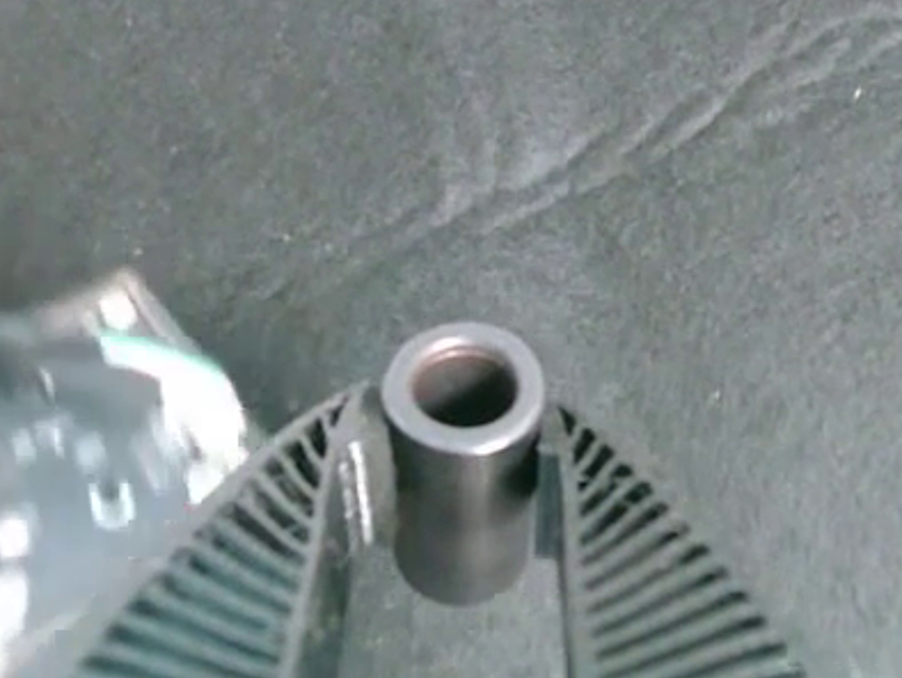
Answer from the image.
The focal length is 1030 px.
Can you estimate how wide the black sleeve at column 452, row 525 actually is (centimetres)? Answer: 1.7 cm.
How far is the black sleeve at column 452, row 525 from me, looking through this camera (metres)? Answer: 0.129 m.
